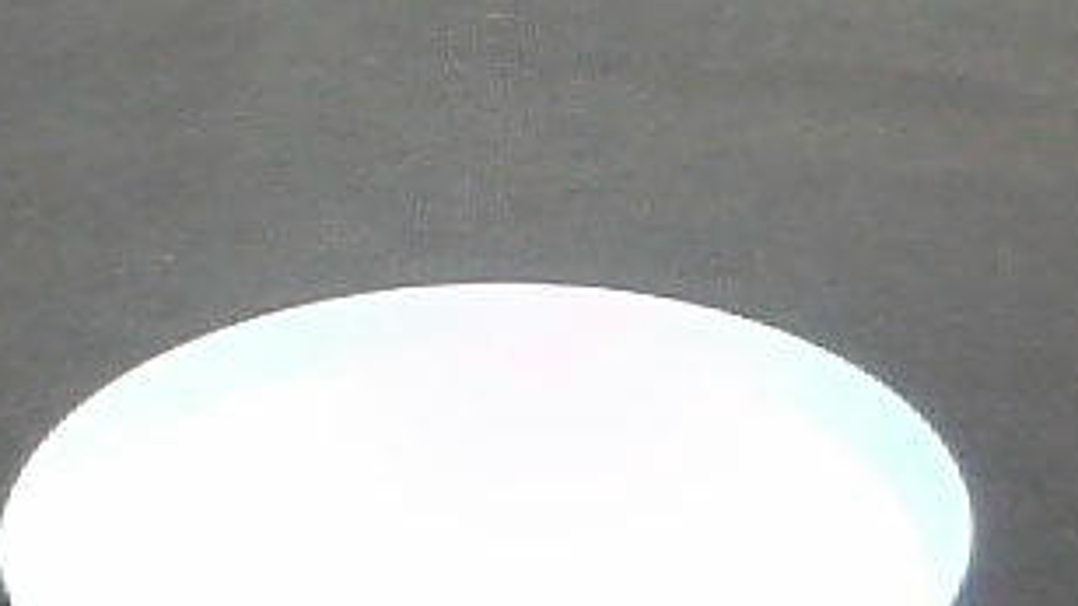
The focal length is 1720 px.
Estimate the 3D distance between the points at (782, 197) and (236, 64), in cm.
25.8
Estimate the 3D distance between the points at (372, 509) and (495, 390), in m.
0.064
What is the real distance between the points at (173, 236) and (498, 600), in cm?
22.6
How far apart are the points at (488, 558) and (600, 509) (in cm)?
3.0
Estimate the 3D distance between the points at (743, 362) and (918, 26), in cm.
36.1
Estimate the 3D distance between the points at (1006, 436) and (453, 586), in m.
0.142
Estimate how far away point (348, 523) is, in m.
0.356
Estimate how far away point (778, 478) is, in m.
0.371
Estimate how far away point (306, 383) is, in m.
0.407
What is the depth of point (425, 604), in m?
0.327
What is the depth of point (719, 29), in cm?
71.8
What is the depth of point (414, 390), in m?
0.413
